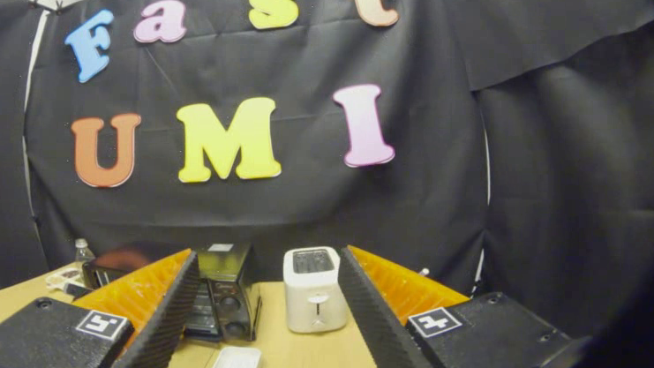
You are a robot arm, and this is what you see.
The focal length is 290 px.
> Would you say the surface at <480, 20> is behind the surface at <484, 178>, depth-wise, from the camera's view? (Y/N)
N
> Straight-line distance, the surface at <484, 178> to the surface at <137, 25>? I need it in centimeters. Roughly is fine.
Roughly 158 cm.
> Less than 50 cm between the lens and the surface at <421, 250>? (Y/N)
N
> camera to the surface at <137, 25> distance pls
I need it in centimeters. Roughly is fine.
It's about 79 cm away.
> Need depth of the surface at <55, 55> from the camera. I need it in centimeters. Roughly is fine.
That's 71 cm.
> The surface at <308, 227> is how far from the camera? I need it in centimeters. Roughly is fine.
The surface at <308, 227> sits about 95 cm away.
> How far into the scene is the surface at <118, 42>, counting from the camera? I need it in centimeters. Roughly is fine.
79 cm, roughly.
